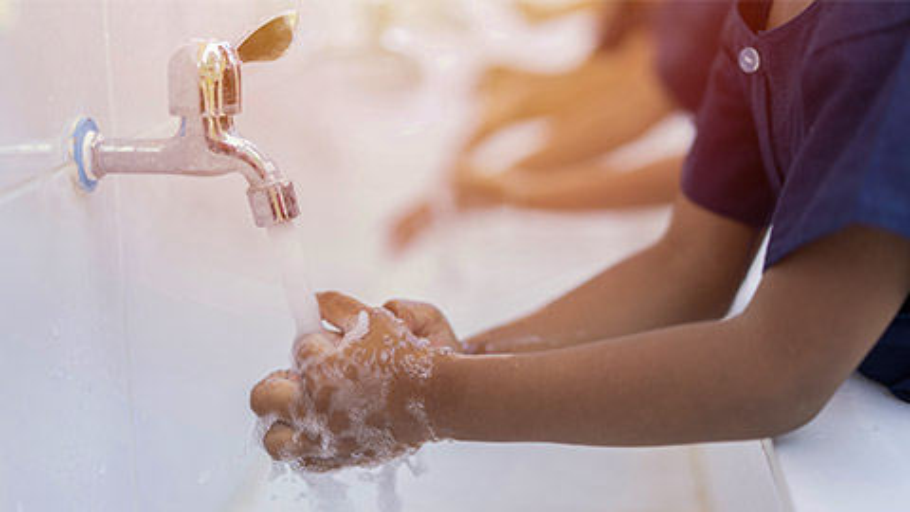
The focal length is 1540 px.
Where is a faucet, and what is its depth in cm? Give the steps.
Position in the image: (201, 126)
Endpoints: (82, 188), (292, 38)
Span in the image = √((292 − 82)² + (188 − 38)²) = 258 px
Actual span ≈ 12.5 cm
Depth = focal length × actual span ÷ span in the image = 1540 × 12.5 ÷ 258 = 74.6 cm
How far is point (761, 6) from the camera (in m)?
0.89
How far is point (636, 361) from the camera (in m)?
0.75
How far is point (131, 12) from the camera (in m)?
0.83
